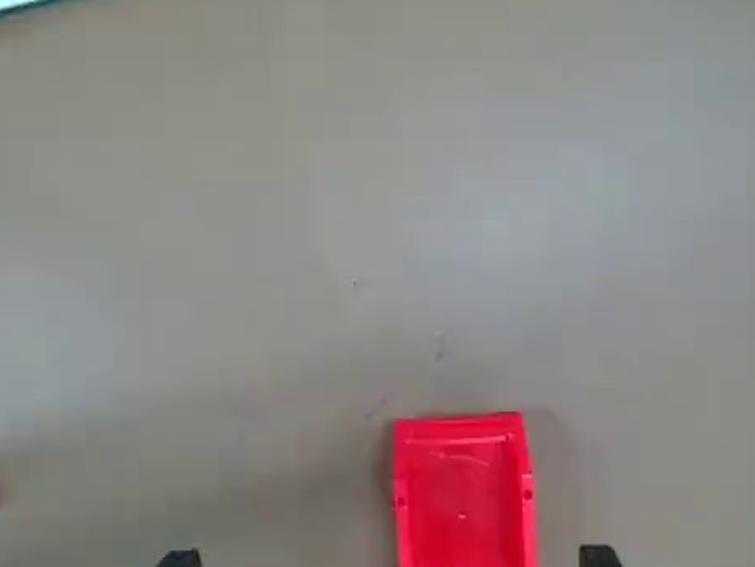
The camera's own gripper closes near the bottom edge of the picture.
In the left-right direction, the red box at (466, 526) is displaced from the claw by 4cm to the right.
